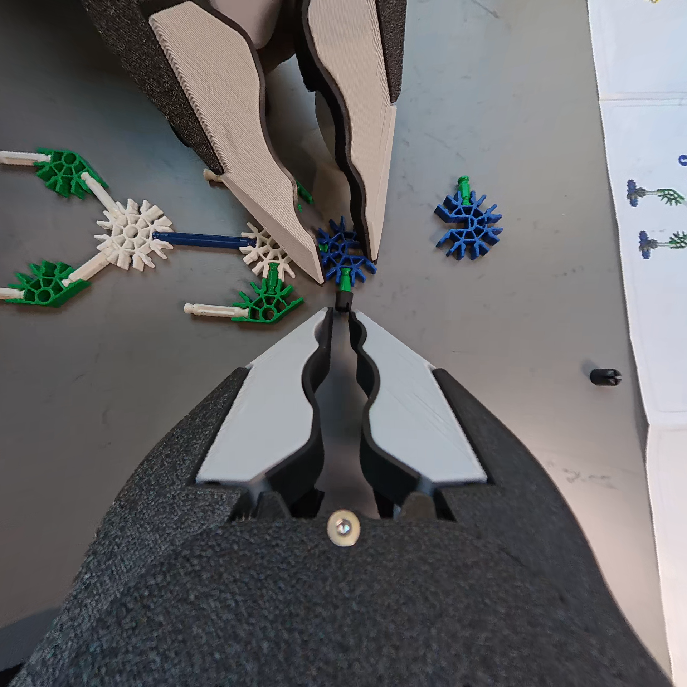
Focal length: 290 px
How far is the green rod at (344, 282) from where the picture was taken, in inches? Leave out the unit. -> 5.9
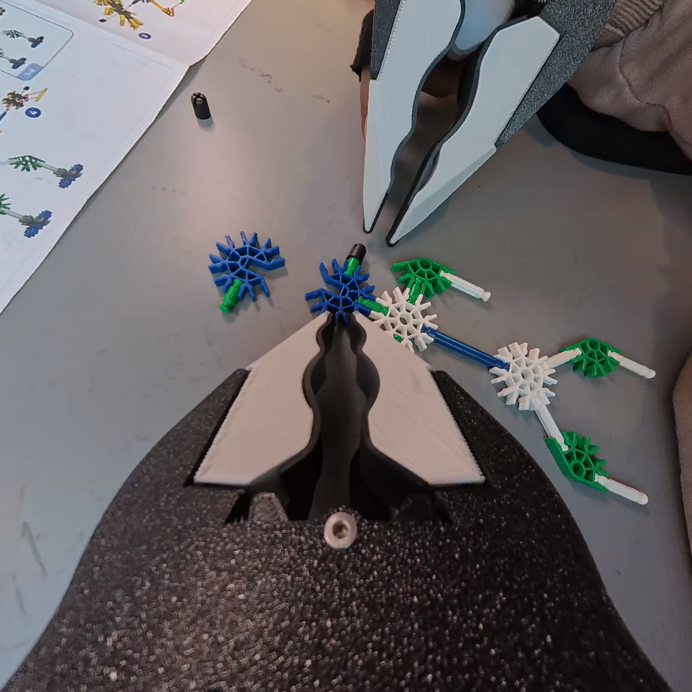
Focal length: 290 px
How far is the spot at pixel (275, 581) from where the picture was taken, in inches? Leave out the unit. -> 1.8
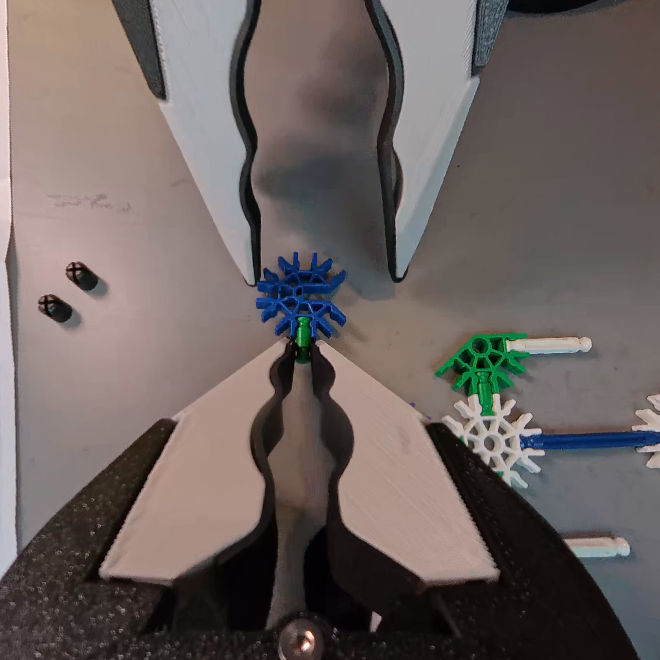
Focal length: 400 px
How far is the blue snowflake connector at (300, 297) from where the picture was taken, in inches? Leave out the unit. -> 6.3
